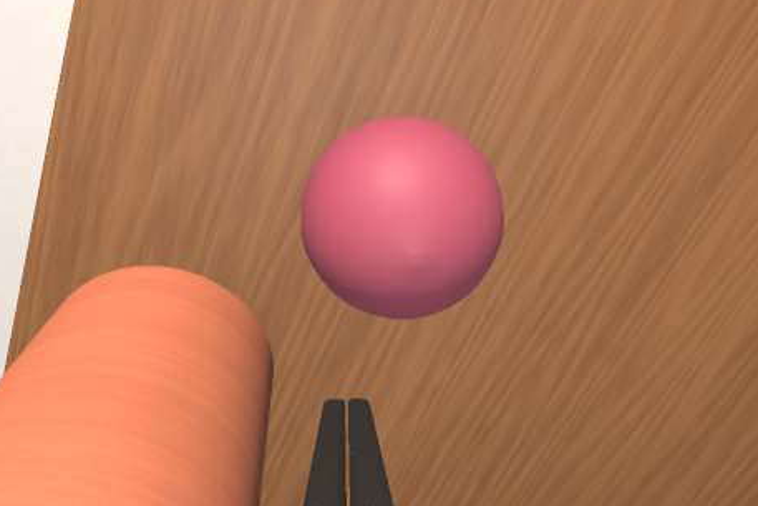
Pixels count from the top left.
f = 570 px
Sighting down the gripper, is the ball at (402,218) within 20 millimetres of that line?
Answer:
No.
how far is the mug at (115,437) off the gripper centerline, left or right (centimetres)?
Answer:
4.3 centimetres left.
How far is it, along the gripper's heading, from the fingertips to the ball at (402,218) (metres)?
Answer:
About 0.008 metres.
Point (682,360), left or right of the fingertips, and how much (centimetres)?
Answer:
11.1 centimetres right.
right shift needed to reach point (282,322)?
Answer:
No.
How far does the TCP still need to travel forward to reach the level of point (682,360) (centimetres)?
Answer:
About 6.0 centimetres.
